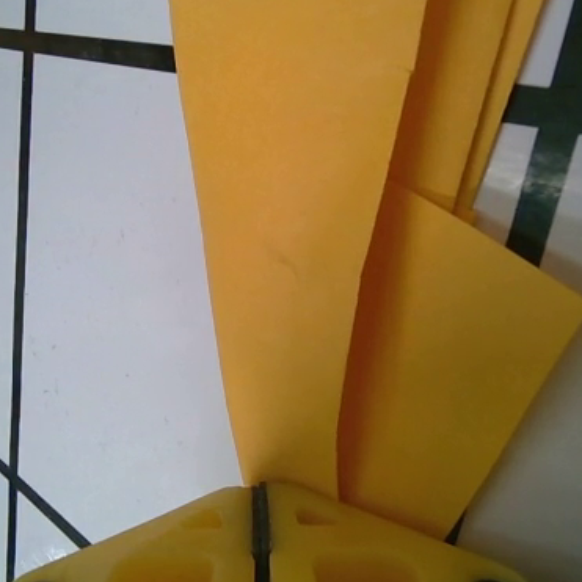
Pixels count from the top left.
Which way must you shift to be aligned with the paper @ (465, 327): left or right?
right

